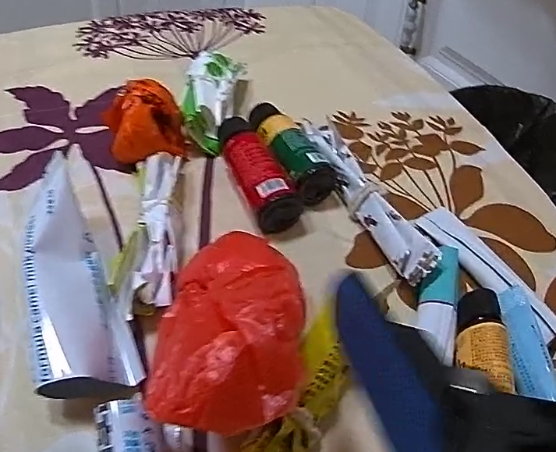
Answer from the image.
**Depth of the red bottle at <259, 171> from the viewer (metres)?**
0.224 m

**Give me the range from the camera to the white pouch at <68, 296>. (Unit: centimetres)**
15.8 cm

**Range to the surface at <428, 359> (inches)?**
3.5 in

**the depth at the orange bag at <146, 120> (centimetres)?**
22.5 cm

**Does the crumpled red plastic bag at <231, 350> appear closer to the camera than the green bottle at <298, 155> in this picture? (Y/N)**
Y

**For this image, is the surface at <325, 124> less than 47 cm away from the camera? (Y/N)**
Y

